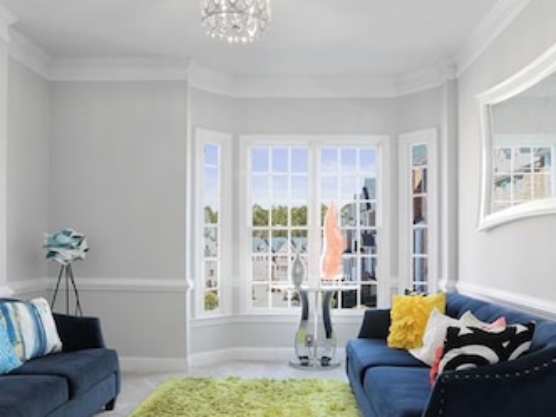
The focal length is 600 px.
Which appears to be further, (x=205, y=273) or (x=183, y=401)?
(x=205, y=273)

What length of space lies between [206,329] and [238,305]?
16.0 inches

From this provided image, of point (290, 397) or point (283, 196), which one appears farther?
point (283, 196)

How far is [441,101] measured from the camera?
5.43 metres

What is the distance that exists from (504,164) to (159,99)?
118 inches

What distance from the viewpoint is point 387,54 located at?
513 cm

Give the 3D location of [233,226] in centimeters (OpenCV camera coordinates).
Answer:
(-43, 19, 585)

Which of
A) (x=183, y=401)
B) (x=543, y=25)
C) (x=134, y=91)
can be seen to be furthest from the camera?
(x=134, y=91)

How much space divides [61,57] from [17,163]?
1136 millimetres

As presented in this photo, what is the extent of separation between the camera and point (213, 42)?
491 cm

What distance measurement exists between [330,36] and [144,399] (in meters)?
3.06

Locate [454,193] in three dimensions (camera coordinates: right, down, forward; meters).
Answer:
(1.53, -0.12, 5.22)

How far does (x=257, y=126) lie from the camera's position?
5944 millimetres

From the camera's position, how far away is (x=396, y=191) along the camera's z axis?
587 centimetres

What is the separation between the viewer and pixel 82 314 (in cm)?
528

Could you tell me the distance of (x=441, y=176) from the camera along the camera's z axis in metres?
5.39

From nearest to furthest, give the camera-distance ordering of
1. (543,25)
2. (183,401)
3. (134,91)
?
(543,25) → (183,401) → (134,91)

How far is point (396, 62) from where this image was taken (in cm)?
536

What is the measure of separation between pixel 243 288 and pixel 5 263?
2224 millimetres

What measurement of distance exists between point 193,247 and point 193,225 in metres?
0.20

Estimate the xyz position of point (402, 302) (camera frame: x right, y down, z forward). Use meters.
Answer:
(0.88, 0.67, 4.23)

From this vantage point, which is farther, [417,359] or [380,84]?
[380,84]

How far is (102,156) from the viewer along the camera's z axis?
5393 mm
